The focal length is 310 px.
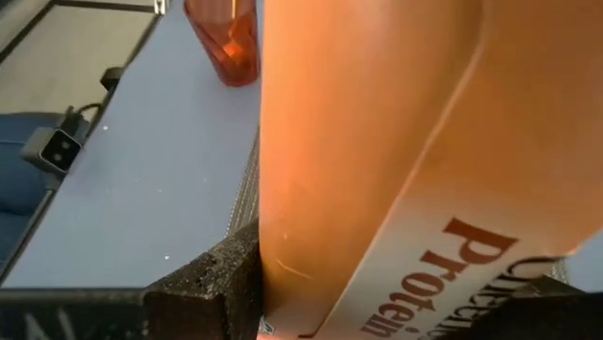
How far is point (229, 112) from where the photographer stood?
43.1cm

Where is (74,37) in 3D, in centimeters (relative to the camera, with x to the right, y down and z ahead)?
(-139.6, -81.4, 188.2)

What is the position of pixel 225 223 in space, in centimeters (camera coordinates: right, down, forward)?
(-8.7, 6.1, 35.1)

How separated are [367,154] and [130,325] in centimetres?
4.1

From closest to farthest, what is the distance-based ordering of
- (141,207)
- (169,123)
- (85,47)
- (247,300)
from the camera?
1. (247,300)
2. (141,207)
3. (169,123)
4. (85,47)

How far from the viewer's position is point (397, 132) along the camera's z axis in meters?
0.049

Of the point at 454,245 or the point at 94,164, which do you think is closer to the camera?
the point at 454,245

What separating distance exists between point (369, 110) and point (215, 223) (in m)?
0.329

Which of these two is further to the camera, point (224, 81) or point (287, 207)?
point (224, 81)

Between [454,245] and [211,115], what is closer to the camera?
[454,245]

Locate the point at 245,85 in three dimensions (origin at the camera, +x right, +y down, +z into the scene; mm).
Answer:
(-82, -125, 454)

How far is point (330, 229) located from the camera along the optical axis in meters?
0.063

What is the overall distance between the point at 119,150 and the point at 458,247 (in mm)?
447

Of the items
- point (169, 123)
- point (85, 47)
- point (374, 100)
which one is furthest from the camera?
point (85, 47)

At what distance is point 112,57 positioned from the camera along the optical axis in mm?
1767

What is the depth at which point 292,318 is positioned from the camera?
0.085 metres

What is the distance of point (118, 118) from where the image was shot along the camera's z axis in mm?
434

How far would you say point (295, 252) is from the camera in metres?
0.070

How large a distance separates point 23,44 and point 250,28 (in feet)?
7.517

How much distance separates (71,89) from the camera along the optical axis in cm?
165.0

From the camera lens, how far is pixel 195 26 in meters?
0.367

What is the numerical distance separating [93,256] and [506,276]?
0.398 m

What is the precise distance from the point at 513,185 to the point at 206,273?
0.190 feet
